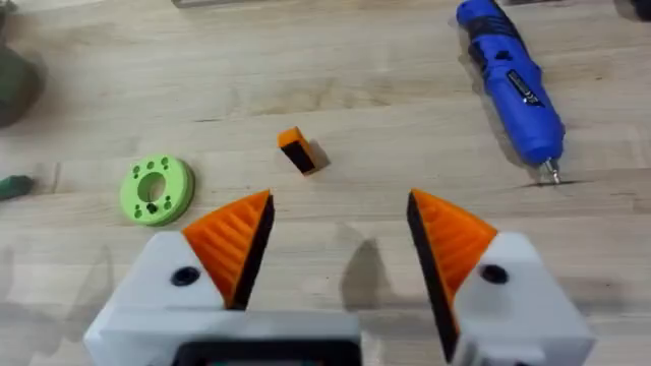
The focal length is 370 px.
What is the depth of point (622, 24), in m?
0.408
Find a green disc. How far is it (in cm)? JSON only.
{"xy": [155, 204], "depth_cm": 43.5}
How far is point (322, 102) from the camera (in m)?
0.454
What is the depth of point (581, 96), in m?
0.394
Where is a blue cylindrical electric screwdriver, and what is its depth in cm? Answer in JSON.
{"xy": [512, 72], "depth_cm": 37.4}
